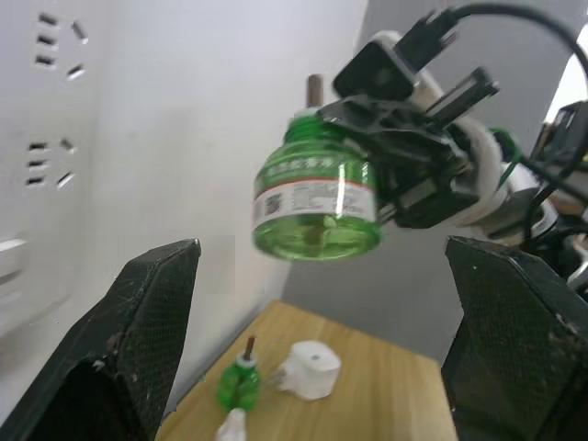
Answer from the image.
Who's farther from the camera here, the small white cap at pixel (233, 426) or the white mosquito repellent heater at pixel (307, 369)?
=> white mosquito repellent heater
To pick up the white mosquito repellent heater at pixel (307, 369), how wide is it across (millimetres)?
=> 56
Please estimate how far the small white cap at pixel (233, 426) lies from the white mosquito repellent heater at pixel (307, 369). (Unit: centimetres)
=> 11.2
